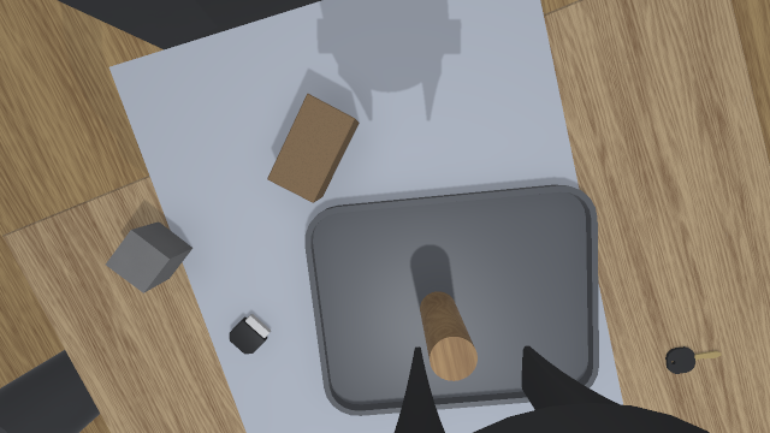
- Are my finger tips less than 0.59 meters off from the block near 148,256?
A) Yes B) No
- A)
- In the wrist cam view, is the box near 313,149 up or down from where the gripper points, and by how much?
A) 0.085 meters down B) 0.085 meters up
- B)
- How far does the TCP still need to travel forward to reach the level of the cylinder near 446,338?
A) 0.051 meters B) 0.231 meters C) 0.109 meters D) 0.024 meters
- C)
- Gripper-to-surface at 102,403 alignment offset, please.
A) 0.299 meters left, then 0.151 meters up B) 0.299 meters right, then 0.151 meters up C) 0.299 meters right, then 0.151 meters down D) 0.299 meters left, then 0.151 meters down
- D)
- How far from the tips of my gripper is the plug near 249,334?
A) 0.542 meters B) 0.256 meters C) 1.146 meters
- B)
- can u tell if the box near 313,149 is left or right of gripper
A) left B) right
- A)
